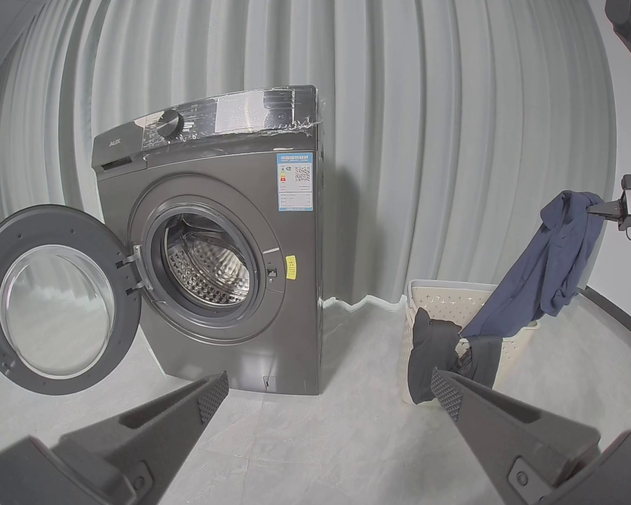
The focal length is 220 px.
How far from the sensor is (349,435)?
0.507 metres

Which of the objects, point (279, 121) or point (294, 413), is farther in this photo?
point (294, 413)

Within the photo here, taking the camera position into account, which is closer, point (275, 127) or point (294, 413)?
point (275, 127)

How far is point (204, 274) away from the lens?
2.455 ft

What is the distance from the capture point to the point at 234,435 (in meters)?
0.503

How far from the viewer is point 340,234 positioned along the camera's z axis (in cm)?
104.8

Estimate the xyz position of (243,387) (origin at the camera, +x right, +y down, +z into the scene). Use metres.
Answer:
(-0.249, 0.455, 0.640)

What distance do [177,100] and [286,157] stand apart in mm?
913

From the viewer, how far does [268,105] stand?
0.356m

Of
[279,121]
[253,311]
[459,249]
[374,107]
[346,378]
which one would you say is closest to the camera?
[279,121]

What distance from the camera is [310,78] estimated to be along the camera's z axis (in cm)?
76.3

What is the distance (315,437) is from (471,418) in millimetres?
658

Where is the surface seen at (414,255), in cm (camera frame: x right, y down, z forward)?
(52.4, 1.3, 109.6)

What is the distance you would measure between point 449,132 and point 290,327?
1.031 m

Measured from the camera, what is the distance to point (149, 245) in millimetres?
483

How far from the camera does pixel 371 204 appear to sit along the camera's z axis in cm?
99.5

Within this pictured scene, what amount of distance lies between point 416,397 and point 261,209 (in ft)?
1.923

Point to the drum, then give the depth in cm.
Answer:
(203, 261), 79.2 cm
